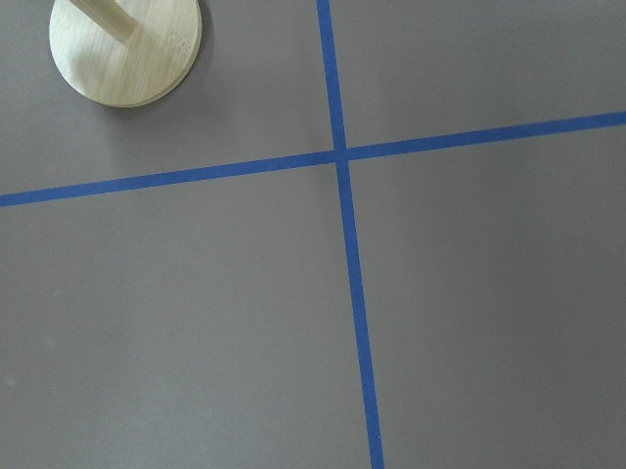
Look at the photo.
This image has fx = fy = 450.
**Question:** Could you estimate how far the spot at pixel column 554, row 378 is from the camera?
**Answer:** 34.3 centimeters.

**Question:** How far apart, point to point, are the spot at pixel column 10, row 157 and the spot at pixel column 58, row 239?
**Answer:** 8.4 centimeters.

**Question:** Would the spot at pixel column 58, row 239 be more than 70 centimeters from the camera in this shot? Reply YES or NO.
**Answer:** NO.

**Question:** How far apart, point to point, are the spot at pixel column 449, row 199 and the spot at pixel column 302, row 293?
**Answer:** 13.6 centimeters.

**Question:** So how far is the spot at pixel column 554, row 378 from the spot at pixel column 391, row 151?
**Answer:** 21.2 centimeters.

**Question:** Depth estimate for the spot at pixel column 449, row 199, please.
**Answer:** 35.1 centimeters.

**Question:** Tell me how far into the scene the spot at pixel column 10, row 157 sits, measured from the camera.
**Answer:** 39.0 centimeters.

